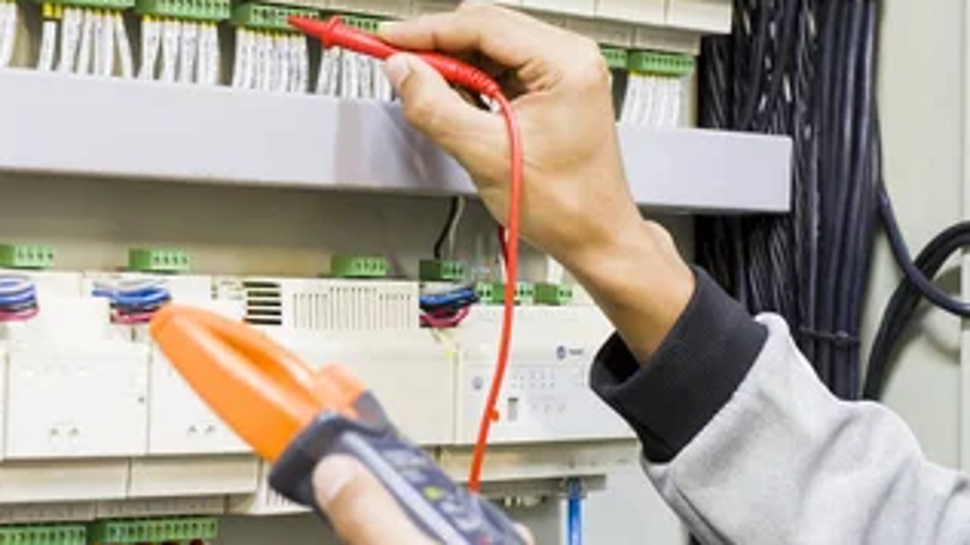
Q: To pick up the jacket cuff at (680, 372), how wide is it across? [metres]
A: Approx. 0.09 metres
